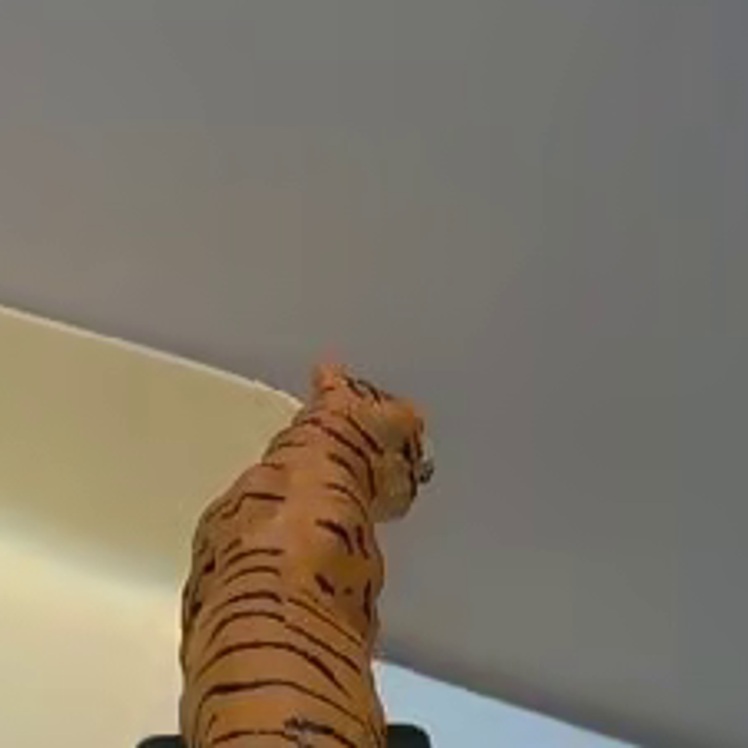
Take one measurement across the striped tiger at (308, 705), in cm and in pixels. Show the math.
Real size: about 2.5 cm
Opposite edges: (181, 695), (382, 712)
Apparent size = sqrt((382 - 181)^2 + (712 - 695)^2) = 202 px
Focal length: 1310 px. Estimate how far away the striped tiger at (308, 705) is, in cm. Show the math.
Depth = focal length * real size / apparent size = 1310 * 2.5 / 202 = 16.2 cm
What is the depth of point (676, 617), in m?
0.38
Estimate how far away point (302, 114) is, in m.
0.35
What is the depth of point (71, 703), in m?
0.37
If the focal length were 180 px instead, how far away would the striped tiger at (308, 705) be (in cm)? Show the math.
Depth = focal length * real size / apparent size = 180 * 2.5 / 202 = 2.2 cm
